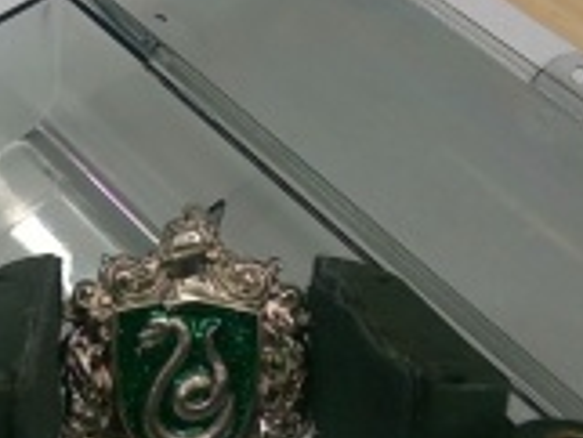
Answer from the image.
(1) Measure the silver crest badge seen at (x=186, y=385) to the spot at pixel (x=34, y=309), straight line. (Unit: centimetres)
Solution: 1.9 cm
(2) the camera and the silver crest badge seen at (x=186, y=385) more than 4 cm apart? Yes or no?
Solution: Yes
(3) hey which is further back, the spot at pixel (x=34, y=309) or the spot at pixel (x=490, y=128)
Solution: The spot at pixel (x=490, y=128)
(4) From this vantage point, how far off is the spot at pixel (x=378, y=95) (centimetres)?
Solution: 24.3 cm
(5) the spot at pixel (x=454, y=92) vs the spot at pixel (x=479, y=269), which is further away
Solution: The spot at pixel (x=454, y=92)
